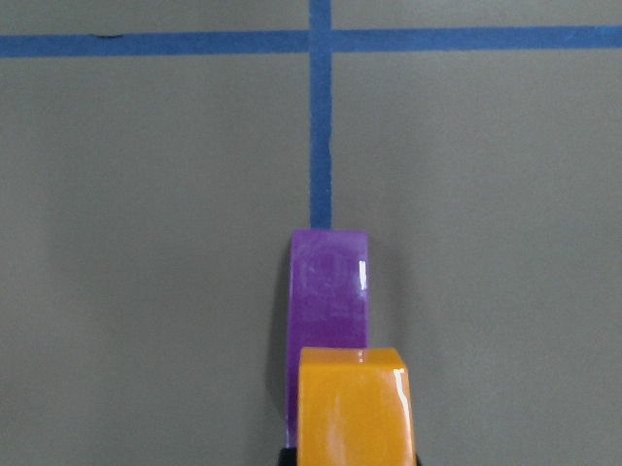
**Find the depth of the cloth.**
I can't tell, because I don't see any cloth.

**Can you tell how far the orange trapezoid is from the camera?**
13.3 cm

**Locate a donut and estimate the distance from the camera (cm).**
I can't answer that: there isn't a donut in the photo.

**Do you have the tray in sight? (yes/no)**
No

